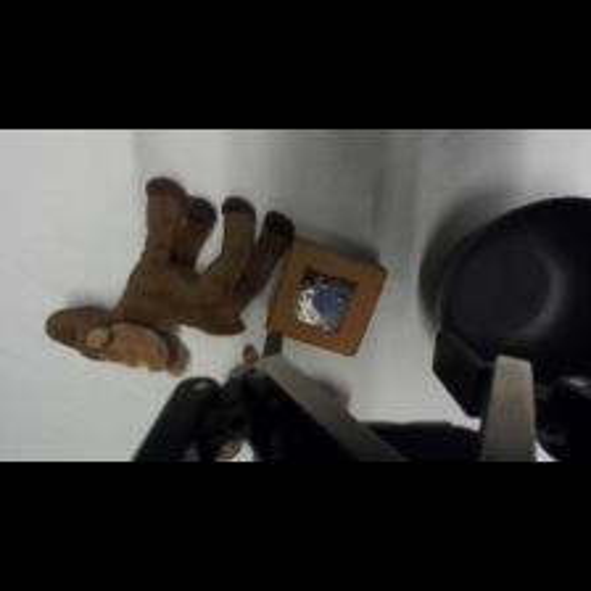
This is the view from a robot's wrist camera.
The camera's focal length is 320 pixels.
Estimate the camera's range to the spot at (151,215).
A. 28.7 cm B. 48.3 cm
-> A. 28.7 cm
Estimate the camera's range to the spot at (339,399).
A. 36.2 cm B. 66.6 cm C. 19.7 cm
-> A. 36.2 cm
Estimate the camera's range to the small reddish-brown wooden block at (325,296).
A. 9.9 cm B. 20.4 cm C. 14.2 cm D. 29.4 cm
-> D. 29.4 cm
